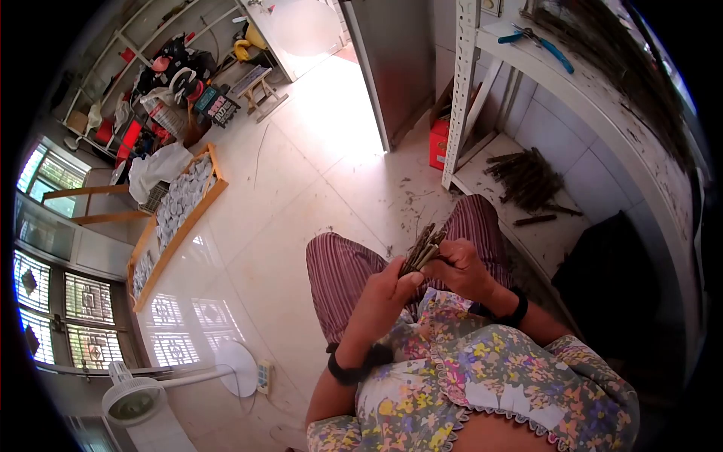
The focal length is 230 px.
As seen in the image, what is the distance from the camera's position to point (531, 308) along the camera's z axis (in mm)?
280

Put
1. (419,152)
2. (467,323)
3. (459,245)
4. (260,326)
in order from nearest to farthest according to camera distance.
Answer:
(459,245) < (467,323) < (260,326) < (419,152)

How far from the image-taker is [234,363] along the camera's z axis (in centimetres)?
105.2

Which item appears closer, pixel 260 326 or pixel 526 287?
pixel 526 287

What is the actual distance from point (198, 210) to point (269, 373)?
1.255 m

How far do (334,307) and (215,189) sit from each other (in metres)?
1.468

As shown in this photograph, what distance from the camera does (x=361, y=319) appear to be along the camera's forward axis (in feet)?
0.873

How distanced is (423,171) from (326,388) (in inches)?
42.97

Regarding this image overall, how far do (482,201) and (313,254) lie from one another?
18.82 inches

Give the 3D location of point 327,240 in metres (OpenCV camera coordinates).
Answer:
(-0.106, 0.005, 0.617)

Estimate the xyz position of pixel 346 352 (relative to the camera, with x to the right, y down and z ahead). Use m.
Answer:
(-0.027, 0.146, 0.272)

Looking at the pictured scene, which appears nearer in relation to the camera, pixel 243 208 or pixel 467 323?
pixel 467 323

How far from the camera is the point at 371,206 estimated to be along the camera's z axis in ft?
3.748

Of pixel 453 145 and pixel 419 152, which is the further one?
pixel 419 152

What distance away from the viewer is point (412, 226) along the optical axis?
3.553ft

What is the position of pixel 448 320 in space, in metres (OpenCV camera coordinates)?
(0.121, 0.121, 0.314)

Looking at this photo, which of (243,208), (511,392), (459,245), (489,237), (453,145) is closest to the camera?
(511,392)

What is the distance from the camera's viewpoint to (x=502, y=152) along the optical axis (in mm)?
908

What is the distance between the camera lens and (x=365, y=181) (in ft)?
3.885

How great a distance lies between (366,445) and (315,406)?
127mm

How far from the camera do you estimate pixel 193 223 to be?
4.712 feet

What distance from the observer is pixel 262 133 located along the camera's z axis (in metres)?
1.487

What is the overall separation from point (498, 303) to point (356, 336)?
0.197m
